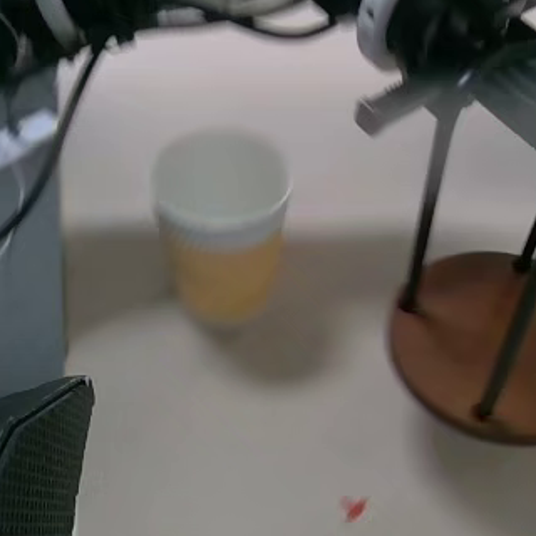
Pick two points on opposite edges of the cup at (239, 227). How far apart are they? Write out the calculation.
Real span: about 6.2 cm
Edges: (161, 227), (282, 227)
Apparent span = 282 - 161 = 121 px
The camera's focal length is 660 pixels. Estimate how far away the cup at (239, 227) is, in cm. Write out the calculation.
Depth = focal length * real span / apparent span = 660 * 6.2 / 121 = 33.8 cm
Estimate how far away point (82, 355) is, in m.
0.371
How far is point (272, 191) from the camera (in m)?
0.364
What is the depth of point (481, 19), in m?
0.246
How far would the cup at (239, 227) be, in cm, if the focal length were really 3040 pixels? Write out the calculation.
Depth = focal length * real span / apparent span = 3040 * 6.2 / 121 = 155.8 cm
